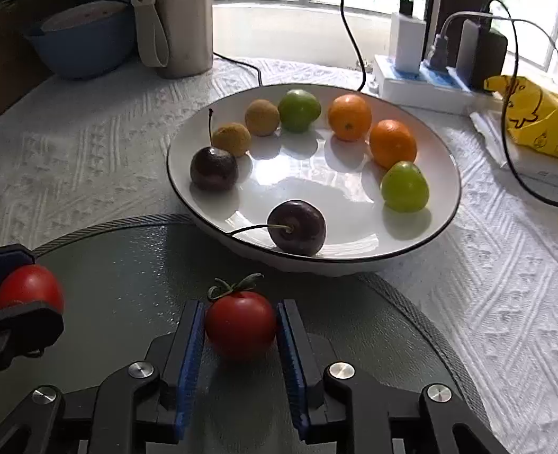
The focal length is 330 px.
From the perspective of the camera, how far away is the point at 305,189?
0.199m

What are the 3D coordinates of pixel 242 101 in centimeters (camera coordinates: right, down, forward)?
(-2.6, -9.6, 23.5)

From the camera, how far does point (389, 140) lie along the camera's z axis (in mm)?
196

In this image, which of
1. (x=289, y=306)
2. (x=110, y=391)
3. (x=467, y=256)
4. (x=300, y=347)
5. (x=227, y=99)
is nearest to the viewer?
(x=110, y=391)

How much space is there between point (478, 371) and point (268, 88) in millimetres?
239

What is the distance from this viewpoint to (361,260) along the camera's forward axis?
0.130 metres

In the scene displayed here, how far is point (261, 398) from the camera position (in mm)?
123

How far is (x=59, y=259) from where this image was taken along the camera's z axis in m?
0.163

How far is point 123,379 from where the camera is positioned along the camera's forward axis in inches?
2.76

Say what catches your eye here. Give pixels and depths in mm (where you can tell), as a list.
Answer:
- white embossed tablecloth (74, 151): 234 mm
- dark green round glass mat (149, 278)

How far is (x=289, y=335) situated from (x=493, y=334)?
12.3 centimetres

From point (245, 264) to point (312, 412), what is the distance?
10.4 cm

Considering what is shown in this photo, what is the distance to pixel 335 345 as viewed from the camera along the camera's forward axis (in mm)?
140

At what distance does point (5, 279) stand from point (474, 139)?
0.348 meters

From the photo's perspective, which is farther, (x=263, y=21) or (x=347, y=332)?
(x=263, y=21)

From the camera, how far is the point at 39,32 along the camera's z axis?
0.269 meters

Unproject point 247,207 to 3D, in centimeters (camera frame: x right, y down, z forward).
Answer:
(-1.8, -1.1, 18.7)

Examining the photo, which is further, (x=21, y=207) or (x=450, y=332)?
(x=21, y=207)
